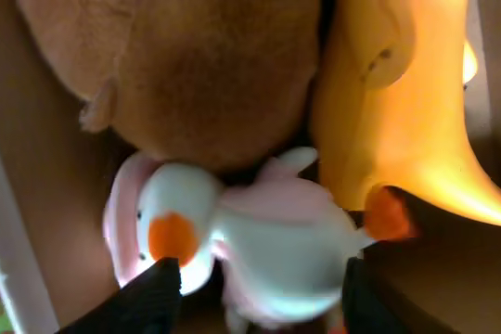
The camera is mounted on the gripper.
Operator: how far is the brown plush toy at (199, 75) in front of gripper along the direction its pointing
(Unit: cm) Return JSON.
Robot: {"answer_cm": 1.7}
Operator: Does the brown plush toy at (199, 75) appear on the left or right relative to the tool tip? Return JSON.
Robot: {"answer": "left"}
